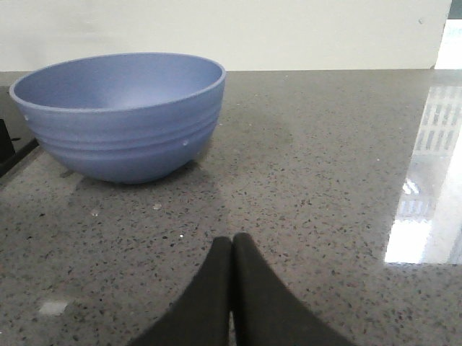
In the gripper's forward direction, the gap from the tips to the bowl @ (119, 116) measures 0.099 meters.
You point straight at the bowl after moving 0.064 meters to the left and 0.027 meters up.
